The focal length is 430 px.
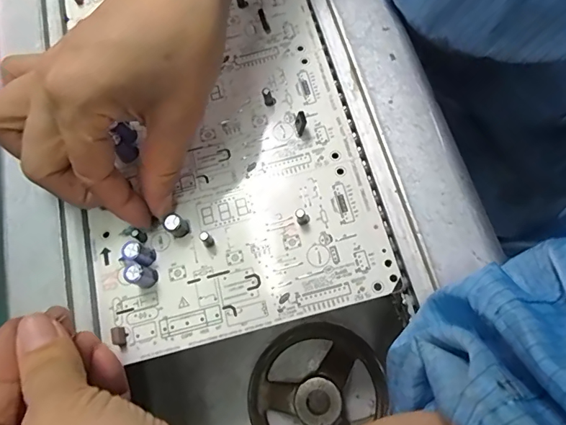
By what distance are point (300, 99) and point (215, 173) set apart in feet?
0.22

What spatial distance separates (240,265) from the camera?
0.756 ft

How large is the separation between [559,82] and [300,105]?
0.434 feet

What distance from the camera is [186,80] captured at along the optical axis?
19.5 centimetres

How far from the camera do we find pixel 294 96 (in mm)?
260

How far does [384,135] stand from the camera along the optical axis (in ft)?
0.78

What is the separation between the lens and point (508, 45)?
0.690 feet

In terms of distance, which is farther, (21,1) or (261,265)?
(21,1)

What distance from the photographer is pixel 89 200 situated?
0.717 feet

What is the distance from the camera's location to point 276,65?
0.878 ft

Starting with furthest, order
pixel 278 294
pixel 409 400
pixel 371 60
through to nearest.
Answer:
pixel 371 60 > pixel 278 294 > pixel 409 400

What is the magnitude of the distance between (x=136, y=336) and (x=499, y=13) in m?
0.24

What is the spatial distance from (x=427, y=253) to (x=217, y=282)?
10.9 cm

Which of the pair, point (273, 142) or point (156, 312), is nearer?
point (156, 312)

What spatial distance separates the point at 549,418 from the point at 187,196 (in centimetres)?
19.1

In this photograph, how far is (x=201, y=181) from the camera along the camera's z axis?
0.813 ft

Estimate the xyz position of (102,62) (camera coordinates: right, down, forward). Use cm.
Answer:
(-7.2, -6.0, 17.2)

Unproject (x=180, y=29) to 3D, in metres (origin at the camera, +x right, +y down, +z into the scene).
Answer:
(-0.044, -0.079, 0.185)

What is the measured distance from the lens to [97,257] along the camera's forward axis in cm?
23.8

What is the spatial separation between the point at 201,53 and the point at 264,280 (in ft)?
0.38

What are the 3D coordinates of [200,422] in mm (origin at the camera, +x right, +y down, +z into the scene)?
(-58, 147, 302)

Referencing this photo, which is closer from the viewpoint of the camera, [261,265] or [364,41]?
[261,265]

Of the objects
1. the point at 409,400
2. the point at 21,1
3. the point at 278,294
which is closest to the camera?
the point at 409,400
